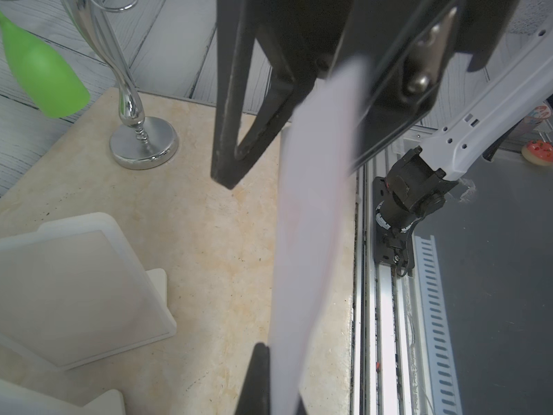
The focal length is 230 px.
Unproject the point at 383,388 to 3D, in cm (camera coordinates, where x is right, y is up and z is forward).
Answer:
(15.0, -24.0, 32.6)

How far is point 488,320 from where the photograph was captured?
1.302 feet

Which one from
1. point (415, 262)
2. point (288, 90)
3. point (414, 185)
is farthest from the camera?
point (415, 262)

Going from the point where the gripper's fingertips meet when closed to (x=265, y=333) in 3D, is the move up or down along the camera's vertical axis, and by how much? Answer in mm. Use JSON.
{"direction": "down", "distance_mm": 125}

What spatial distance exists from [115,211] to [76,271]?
0.25m

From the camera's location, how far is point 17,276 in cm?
18.7

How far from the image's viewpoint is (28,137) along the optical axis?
458mm

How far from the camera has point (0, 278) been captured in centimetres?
18.2

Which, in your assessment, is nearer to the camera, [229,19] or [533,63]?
[229,19]

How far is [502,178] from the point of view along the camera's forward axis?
0.58 meters

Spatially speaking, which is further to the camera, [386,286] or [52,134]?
[52,134]

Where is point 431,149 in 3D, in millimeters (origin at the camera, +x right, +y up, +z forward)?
(218, 76, 347)

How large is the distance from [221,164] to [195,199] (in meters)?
0.39

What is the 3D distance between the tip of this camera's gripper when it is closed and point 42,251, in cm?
21.8

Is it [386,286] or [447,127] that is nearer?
[447,127]

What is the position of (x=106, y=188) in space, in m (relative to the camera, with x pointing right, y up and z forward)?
(-0.348, 0.036, 0.454)

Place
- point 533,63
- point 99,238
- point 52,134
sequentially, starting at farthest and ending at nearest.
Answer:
point 52,134
point 533,63
point 99,238

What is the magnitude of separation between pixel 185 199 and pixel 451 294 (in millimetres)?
512

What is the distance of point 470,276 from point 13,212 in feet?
2.79

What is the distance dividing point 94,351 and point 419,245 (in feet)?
1.81

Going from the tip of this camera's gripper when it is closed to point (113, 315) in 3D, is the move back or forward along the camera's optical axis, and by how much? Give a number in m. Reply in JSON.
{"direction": "forward", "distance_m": 0.163}

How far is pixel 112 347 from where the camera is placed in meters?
0.29

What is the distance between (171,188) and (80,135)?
0.28m

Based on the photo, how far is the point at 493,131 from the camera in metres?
0.31

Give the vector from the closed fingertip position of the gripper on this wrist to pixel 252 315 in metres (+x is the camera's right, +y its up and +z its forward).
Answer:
(-0.033, -0.104, 0.263)

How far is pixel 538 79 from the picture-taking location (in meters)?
0.27

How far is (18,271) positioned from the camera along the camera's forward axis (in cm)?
18.5
